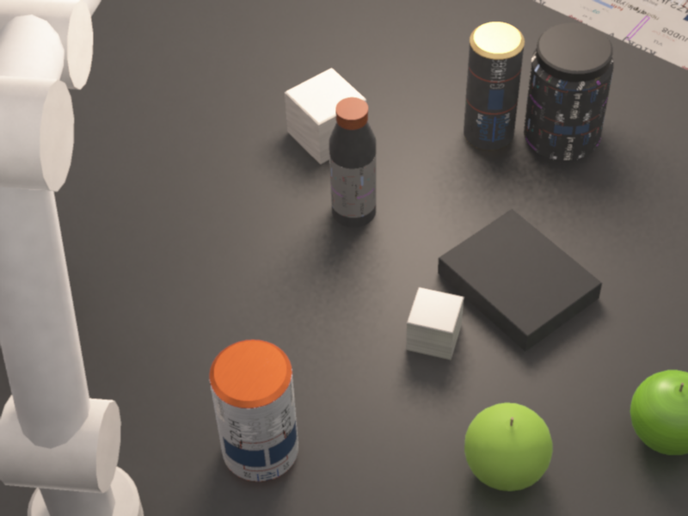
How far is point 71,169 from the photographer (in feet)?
4.492

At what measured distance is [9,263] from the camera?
85.8cm

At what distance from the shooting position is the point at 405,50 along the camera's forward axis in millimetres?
1476

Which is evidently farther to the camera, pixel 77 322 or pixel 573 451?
pixel 77 322

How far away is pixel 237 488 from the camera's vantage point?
1127 millimetres

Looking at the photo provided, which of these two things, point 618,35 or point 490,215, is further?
point 618,35

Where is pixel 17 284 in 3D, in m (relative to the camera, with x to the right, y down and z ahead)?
(-0.214, 0.017, 0.868)

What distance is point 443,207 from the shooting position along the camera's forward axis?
1.325 metres

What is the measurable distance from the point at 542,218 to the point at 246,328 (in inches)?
12.44

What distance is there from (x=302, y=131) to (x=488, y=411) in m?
0.403

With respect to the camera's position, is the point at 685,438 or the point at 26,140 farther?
the point at 685,438

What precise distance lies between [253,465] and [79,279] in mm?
291

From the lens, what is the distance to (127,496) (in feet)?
3.558

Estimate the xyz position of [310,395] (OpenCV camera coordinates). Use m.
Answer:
(-0.030, 0.123, 1.186)

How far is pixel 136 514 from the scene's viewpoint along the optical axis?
107.7 centimetres

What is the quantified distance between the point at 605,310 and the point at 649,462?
0.164 meters

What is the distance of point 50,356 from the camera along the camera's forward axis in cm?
91.4
